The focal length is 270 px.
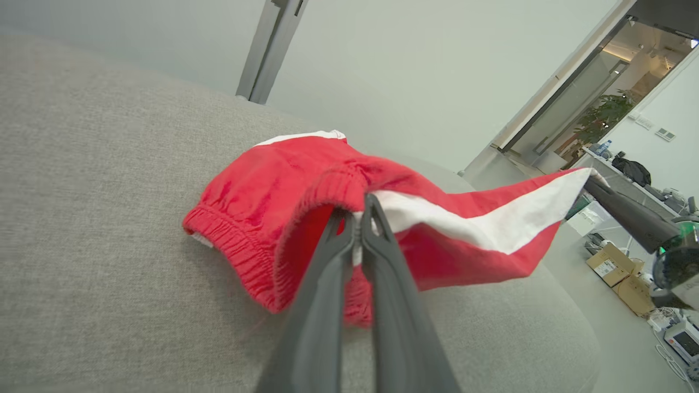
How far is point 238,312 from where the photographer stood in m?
0.167

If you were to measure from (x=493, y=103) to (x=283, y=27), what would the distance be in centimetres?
81.3

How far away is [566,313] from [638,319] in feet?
8.247

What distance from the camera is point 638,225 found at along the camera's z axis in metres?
0.207

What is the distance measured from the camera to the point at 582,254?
243.4cm

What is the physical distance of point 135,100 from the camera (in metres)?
0.257

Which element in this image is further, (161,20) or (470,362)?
(161,20)

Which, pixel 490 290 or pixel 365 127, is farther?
pixel 365 127

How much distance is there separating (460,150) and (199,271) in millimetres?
1144

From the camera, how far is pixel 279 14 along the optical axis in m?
0.584

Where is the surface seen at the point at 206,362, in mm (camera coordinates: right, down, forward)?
(-78, 95, 142)

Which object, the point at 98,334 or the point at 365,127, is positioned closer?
the point at 98,334

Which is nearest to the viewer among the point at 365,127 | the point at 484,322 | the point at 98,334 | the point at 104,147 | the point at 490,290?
the point at 98,334

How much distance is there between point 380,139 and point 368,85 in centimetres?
20.5

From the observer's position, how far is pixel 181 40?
1.762 ft

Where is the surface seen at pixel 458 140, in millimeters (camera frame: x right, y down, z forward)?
(447, -198, 1090)

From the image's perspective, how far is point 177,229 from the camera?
0.182 metres

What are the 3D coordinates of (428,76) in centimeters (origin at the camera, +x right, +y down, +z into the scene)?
(24.5, -34.8, 82.3)

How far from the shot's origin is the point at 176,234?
17.9 cm

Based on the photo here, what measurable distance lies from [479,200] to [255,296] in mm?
178

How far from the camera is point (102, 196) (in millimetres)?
171

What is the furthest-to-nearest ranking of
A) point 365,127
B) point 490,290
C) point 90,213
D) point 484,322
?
point 365,127 → point 490,290 → point 484,322 → point 90,213

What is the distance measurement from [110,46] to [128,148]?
1.578ft
